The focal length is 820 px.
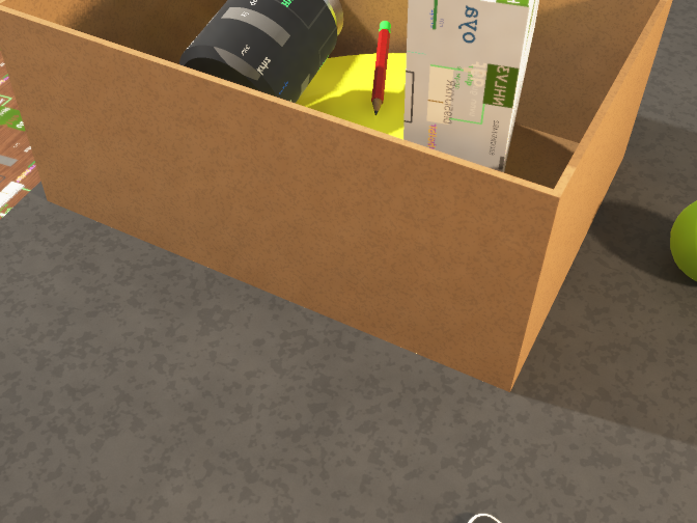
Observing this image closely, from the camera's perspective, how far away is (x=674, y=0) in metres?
0.961

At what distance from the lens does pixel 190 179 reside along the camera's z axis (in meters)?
0.571

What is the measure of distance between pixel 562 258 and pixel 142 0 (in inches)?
15.90

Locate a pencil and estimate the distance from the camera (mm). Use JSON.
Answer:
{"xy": [381, 65], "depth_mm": 693}

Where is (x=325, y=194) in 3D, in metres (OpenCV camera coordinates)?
(-0.014, -0.042, 0.515)

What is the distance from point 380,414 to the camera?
53.4cm

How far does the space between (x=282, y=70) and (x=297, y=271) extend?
0.146 m

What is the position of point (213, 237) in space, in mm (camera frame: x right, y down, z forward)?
(-98, -18, 601)

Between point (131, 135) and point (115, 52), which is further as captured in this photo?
point (131, 135)

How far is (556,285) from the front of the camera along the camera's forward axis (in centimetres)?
58.4

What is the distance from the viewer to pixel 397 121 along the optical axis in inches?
25.54

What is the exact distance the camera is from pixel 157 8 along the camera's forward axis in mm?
709

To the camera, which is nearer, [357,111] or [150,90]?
[150,90]

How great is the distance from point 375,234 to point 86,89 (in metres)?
0.223

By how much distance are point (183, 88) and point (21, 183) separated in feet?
4.634

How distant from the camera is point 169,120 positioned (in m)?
0.543

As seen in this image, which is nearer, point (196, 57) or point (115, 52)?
point (115, 52)

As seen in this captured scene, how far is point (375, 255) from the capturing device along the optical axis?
528 mm
